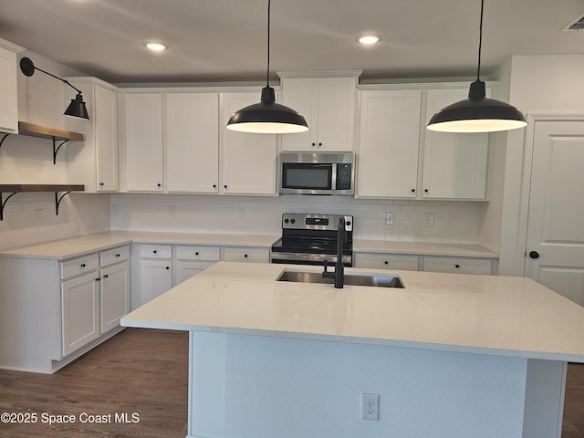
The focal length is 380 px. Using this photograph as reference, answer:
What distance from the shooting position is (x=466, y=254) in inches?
129

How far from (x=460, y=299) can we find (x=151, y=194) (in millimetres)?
3472

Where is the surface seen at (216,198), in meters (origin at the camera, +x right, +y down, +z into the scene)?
(-0.83, -0.23, 4.18)

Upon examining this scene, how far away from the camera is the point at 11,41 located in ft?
9.89

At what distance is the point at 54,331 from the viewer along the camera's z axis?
9.21ft

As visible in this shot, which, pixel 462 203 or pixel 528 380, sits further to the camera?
pixel 462 203

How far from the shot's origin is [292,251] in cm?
346

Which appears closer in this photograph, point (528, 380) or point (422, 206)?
point (528, 380)

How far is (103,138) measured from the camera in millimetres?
3684

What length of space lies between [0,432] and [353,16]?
327 cm

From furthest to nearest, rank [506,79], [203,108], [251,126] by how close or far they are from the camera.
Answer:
[203,108], [506,79], [251,126]

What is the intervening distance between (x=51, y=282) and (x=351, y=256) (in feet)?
7.82

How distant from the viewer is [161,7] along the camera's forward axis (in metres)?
2.40

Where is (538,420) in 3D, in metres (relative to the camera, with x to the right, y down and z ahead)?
(1.16, 0.95, 1.79)

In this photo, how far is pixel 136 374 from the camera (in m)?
2.83

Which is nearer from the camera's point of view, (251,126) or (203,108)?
(251,126)

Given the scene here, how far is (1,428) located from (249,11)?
2.91 meters

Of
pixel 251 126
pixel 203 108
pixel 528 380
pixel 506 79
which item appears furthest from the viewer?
pixel 203 108

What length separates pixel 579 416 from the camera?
7.95ft

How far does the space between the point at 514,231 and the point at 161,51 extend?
332 centimetres

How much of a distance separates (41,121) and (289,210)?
2.40 metres

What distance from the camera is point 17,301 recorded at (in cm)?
286

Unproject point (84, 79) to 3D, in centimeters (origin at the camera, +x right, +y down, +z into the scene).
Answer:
(-192, -129, 351)
